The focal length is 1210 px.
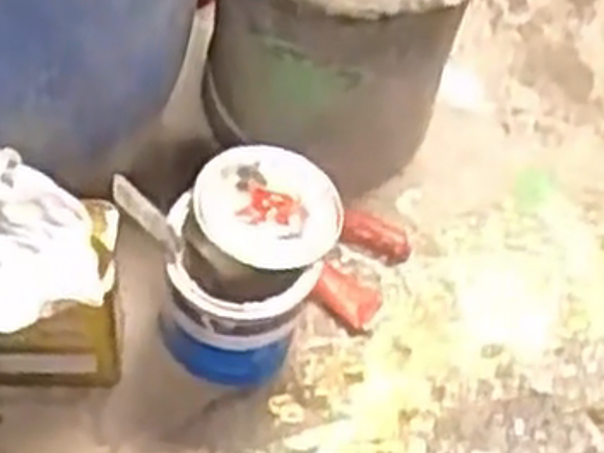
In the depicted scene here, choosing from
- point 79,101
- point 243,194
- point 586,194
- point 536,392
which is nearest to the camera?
point 79,101

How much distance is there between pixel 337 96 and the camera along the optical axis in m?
1.426

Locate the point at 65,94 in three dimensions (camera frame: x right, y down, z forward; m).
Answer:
(-0.222, -0.124, 1.169)

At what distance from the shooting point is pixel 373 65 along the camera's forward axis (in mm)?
1368

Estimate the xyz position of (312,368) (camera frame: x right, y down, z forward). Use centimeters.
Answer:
(1.3, 17.3, 147.1)

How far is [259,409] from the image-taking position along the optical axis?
1451 mm

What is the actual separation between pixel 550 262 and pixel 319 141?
0.341 m

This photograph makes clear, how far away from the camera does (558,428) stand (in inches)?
56.88

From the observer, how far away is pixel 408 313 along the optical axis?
60.08 inches

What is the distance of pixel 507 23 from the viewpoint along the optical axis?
5.924 ft

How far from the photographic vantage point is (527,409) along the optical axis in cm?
145.9

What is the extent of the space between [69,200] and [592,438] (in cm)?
68.0

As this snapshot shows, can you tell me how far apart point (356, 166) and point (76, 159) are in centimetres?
43.2

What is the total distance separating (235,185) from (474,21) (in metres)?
0.661

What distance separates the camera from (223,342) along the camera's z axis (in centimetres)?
134.5

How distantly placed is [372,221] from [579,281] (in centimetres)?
28.1

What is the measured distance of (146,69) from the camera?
1.204m

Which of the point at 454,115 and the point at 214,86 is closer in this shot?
the point at 214,86

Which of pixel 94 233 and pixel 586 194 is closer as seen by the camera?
pixel 94 233

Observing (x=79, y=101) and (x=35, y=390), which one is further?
(x=35, y=390)

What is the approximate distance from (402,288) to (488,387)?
17.4 cm

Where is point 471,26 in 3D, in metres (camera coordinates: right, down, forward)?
(0.258, -0.304, 1.837)

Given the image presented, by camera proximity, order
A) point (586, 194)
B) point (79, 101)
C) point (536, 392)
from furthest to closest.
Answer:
point (586, 194)
point (536, 392)
point (79, 101)
